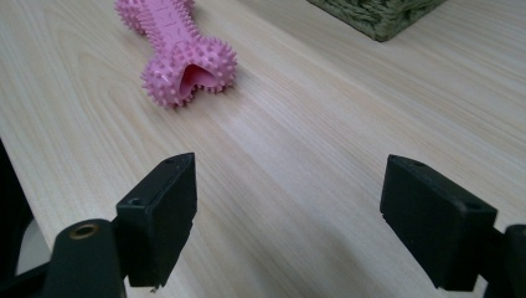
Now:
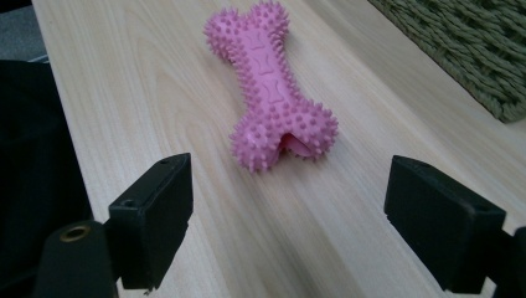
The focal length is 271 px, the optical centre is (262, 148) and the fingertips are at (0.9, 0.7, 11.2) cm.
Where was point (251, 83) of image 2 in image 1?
[157, 35]
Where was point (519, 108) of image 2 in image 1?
[383, 23]
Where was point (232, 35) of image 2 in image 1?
[139, 4]
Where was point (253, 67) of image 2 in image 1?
[158, 22]
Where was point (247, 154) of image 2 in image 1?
[155, 84]
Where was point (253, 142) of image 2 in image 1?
[158, 72]
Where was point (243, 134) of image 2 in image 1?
[150, 68]
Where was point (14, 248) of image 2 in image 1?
out of view
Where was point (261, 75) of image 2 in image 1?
[165, 26]
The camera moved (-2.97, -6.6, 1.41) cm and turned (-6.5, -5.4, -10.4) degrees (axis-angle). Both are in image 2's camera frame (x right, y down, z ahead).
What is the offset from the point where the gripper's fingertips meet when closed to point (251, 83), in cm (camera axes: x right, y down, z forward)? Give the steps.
Same point in image 1: (157, 35)
Lens distortion: small
Corrected for the turn = (157, 35) rotated by (6.5, 5.4, 10.4) degrees = (205, -15)
Parallax in y = -15 - 83 = -98 px
Pixels from centre = -15 - 148 = -163 px
Depth = (focal length × move down - pixels from centre × move ahead) / parallax = (271 × (-6.6) - (-163) × 1.41) / (-98) = (-1788.6 - (-229.83)) / (-98) = -1558.77 / (-98) = 15.9 cm
Right of the camera = (x - centre x) × depth / focal length = (251 - 262) × 15.9 / 271 = -0.6 cm
Down from the camera = (y - centre y) × depth / focal length = (83 - 148) × 15.9 / 271 = -3.8 cm
From the fingertips = (right, down, depth) - fingertips = (-0.6, -3.8, 15.9) - (0.9, 0.7, 11.2) = (-1.5, -4.5, 4.7) cm
Would the fingertips close on that exact spot? no
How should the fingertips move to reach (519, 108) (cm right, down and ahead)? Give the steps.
Same point in image 1: (383, 23)
Lens distortion: small
Corrected for the turn = (383, 23) rotated by (6.5, 5.4, 10.4) degrees = (450, 5)
Parallax in y = 5 - 108 = -103 px
Pixels from centre = 5 - 148 = -143 px
Depth = (focal length × move down - pixels from centre × move ahead) / parallax = (271 × (-6.6) - (-143) × 1.41) / (-103) = (-1788.6 - (-201.63)) / (-103) = -1586.97 / (-103) = 15.4 cm
Right of the camera = (x - centre x) × depth / focal length = (519 - 262) × 15.4 / 271 = 14.6 cm
Down from the camera = (y - centre y) × depth / focal length = (108 - 148) × 15.4 / 271 = -2.3 cm
From the fingertips = (right, down, depth) - fingertips = (14.6, -2.3, 15.4) - (0.9, 0.7, 11.2) = (13.7, -3.0, 4.2) cm
Would the fingertips close on that exact spot? no
